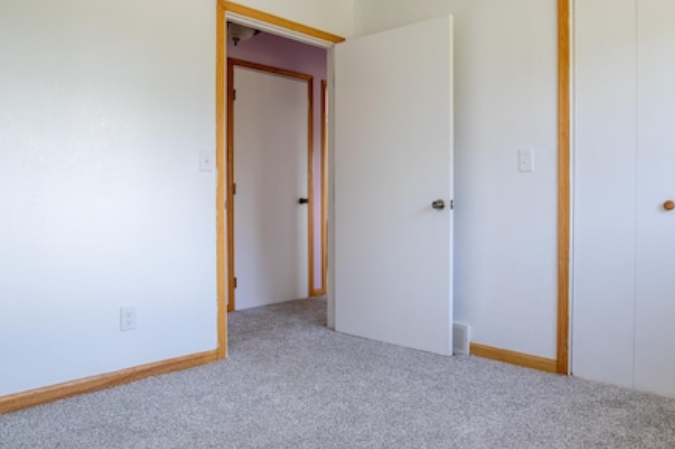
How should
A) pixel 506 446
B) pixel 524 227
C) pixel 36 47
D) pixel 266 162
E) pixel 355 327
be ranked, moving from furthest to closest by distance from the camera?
1. pixel 266 162
2. pixel 355 327
3. pixel 524 227
4. pixel 36 47
5. pixel 506 446

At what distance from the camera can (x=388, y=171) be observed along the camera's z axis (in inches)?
125

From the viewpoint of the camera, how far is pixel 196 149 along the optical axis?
9.11 feet

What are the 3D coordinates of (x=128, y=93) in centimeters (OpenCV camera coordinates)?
(-101, -64, 252)

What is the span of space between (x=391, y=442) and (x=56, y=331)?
5.02 feet

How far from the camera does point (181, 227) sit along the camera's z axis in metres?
2.74

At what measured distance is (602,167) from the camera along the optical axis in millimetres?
2439

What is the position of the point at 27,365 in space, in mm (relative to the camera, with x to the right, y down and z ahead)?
(-1312, 597, 2265)

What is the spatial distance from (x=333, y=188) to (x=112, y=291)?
5.21 ft

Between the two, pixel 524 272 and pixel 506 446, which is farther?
pixel 524 272

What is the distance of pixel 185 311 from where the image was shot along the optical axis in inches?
110

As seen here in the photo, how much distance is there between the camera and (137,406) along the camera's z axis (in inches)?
89.1

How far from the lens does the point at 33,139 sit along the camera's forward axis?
2245mm

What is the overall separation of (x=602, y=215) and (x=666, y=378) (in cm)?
77

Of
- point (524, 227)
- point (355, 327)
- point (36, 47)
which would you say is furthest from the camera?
point (355, 327)

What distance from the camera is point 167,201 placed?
2681 millimetres

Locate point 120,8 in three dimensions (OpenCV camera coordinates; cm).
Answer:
(-104, -104, 248)

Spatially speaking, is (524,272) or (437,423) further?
(524,272)

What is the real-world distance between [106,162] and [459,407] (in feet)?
6.34

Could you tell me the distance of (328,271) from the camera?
3.63 meters

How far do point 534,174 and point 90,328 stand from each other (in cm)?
229

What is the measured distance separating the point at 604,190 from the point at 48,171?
2.53 m

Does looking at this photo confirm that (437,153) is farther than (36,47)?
Yes
